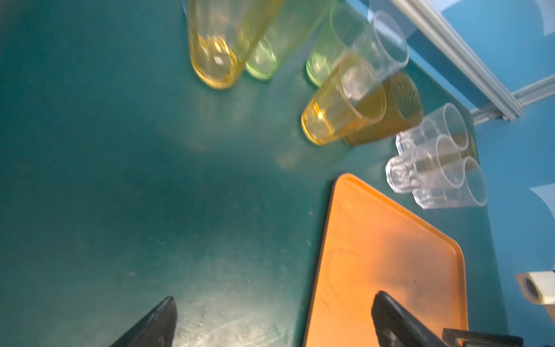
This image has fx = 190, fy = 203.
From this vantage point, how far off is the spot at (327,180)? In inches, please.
11.9 in, roughly.
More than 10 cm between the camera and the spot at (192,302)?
yes
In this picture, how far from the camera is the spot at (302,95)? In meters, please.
Around 0.311 m.
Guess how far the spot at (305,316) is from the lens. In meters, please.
It's roughly 0.242 m from the lens.
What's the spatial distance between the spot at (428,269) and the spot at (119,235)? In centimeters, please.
It's about 49.8 cm.
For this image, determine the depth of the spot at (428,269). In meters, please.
Depth: 0.378 m.
